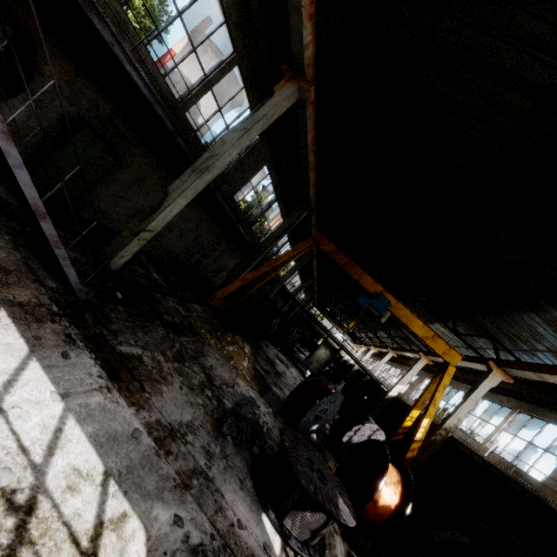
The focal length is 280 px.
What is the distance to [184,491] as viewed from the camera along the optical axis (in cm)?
390

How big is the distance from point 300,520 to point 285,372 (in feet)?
39.0

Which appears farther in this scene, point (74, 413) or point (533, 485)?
point (533, 485)

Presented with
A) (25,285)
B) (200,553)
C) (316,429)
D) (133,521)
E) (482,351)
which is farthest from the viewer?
(482,351)

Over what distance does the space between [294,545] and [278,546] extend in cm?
40

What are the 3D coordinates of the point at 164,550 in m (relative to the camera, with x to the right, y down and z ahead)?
(-1.24, 2.98, 3.05)

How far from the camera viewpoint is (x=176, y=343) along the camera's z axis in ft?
24.9

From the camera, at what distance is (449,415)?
42.1 ft

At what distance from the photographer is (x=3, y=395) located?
2982 millimetres

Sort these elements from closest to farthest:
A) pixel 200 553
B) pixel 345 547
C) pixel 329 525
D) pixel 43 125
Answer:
pixel 200 553
pixel 329 525
pixel 345 547
pixel 43 125

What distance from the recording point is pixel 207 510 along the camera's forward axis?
12.9ft

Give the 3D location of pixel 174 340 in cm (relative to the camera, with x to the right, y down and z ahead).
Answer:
(-285, 171, 764)

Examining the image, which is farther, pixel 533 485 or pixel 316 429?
pixel 533 485

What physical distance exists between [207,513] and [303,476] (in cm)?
183

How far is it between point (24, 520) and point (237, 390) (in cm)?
610

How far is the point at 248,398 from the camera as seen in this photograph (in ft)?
28.4

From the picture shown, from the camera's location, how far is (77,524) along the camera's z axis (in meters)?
2.61

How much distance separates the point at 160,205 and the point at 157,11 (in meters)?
13.3

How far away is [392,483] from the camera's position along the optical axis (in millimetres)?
6895

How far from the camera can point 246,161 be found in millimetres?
13695

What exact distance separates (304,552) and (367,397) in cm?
3431

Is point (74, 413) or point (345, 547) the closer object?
point (74, 413)

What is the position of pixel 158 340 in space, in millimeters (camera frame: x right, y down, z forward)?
(-2961, 1540, 6891)
